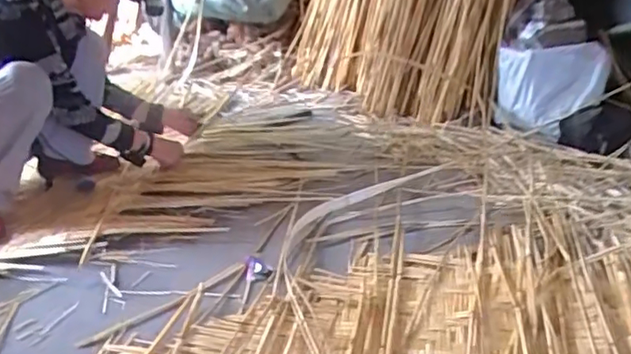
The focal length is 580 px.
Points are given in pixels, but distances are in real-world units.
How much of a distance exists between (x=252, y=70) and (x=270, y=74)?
29.7 cm

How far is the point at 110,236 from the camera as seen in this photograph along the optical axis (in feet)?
4.135

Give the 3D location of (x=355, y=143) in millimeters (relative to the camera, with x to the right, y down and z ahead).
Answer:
(116, -97, 1679)

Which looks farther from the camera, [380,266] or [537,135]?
[537,135]

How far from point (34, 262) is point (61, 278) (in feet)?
0.345

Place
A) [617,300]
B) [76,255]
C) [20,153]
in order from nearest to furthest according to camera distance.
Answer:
1. [617,300]
2. [76,255]
3. [20,153]

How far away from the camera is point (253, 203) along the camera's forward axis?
1355 millimetres

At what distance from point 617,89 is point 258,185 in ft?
3.155

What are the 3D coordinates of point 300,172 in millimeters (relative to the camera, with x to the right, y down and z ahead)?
(-41, -13, 1556)

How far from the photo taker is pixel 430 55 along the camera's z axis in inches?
63.08

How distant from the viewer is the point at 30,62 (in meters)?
1.298

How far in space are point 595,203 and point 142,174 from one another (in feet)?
3.707

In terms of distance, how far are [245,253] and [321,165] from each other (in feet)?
1.555

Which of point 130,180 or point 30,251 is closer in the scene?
point 30,251

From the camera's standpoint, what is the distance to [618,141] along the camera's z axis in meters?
1.419

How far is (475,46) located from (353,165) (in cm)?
48.3

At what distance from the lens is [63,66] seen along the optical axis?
1388mm

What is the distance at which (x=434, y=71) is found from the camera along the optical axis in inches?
64.33

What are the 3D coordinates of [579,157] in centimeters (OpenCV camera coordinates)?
(64.7, -4.9, 140.7)

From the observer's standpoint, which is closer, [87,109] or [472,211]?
[472,211]

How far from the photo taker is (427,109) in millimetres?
1693

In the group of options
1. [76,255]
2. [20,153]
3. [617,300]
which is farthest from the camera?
[20,153]

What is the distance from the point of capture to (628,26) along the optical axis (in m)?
1.440
